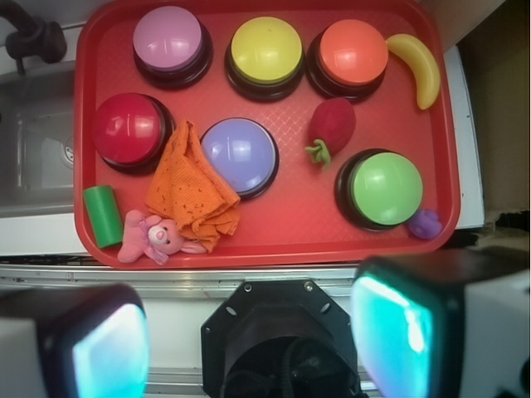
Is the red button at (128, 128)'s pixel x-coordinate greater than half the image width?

No

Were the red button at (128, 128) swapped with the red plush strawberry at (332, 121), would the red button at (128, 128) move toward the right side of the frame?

Yes

